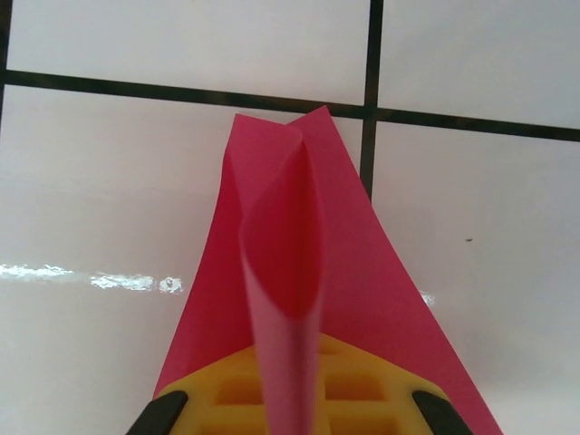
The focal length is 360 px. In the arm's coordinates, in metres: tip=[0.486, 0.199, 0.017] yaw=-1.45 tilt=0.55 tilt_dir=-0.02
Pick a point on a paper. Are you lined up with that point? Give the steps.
Paper: pixel (301, 262)
Going straight down, the gripper lands at: (296, 349)
Error right in the picture: about 0.001 m
Error up in the picture: about 0.024 m
Picture right, in the arm's axes = (cos(yaw), sin(yaw)) = (cos(-1.45), sin(-1.45)) = (0.121, -0.993)
Picture up, in the arm's axes = (-sin(yaw), cos(yaw)) = (0.993, 0.121)
Move = error right * picture right + error up * picture up = 0.001 * (0.121, -0.993) + 0.024 * (0.993, 0.121) = (0.024, 0.002) m
Target = tip + move = (0.486, 0.199) + (0.024, 0.002) = (0.510, 0.201) m
Length of the move = sqrt(0.024^2 + 0.002^2) = 0.024 m
Lined up (within 0.02 m)? 0.024 >= 0.02, so no
